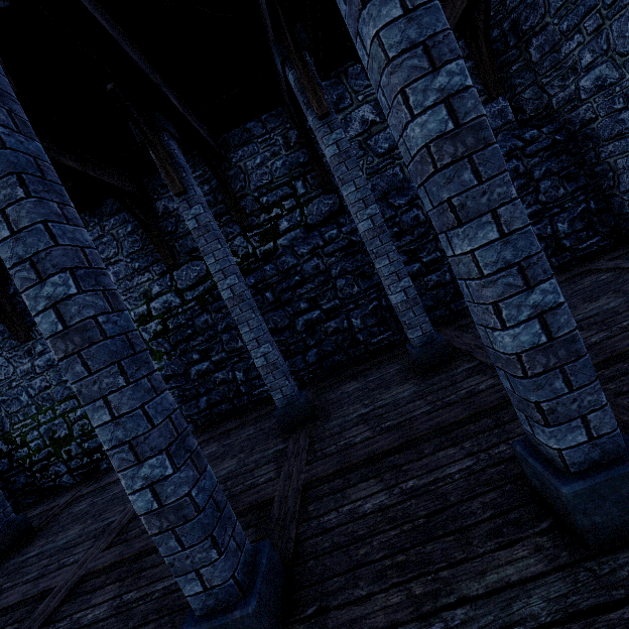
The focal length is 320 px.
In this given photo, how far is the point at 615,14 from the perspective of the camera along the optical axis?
5049mm

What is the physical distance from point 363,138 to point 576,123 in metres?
4.21

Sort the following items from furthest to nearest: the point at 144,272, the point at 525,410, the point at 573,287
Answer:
the point at 144,272, the point at 573,287, the point at 525,410

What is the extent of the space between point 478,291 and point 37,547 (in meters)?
7.90

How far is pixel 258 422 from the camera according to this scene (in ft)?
21.1

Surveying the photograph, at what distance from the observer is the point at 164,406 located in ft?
7.01

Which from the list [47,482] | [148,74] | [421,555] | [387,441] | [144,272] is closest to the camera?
[421,555]

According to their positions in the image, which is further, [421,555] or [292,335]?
[292,335]

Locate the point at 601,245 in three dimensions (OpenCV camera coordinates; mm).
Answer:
(5825, -1408, 6597)

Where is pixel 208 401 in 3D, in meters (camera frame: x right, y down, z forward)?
(-2.59, 2.11, 7.83)

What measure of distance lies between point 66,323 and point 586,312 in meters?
5.83

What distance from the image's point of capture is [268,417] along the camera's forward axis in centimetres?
644

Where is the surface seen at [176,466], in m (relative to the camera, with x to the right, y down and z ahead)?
(-0.86, 0.94, 2.01)

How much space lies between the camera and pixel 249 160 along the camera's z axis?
291 inches

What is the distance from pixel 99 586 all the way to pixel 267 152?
7.82 metres

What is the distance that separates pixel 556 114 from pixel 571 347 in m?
7.50

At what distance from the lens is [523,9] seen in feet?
20.9

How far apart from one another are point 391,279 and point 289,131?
4.62 meters

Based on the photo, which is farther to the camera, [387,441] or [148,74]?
[148,74]

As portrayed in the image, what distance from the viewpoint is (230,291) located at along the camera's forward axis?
5.16m

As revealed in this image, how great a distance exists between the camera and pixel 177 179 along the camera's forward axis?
4.84 meters

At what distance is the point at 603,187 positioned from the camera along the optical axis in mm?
6574

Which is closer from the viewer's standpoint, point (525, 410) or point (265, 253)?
point (525, 410)
